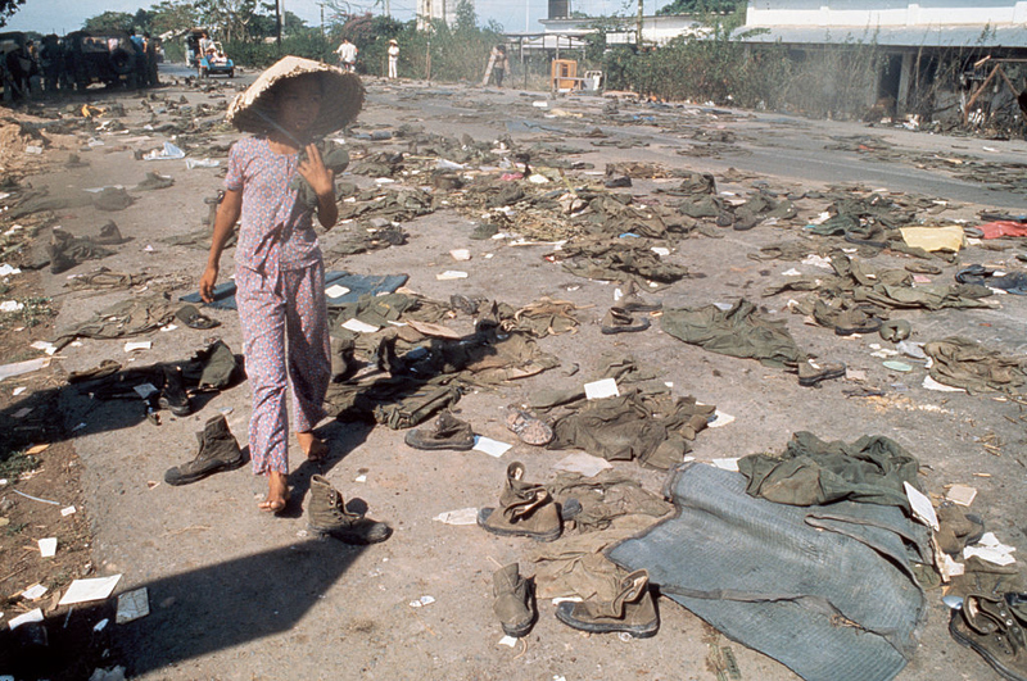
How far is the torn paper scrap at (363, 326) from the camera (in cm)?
581.2
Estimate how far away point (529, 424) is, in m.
4.258
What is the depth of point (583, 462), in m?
3.991
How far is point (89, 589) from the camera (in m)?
3.056
